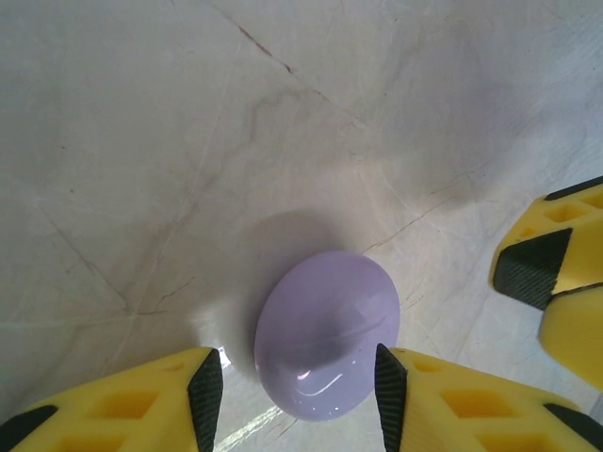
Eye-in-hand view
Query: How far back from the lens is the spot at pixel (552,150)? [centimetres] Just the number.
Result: 22.8
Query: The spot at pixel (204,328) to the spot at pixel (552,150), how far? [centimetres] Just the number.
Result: 23.9
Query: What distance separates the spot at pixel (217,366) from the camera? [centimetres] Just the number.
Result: 8.6
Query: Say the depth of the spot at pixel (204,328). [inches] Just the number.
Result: 3.7
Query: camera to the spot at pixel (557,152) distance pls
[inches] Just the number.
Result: 9.2
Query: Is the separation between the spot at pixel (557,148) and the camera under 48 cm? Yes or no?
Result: Yes.
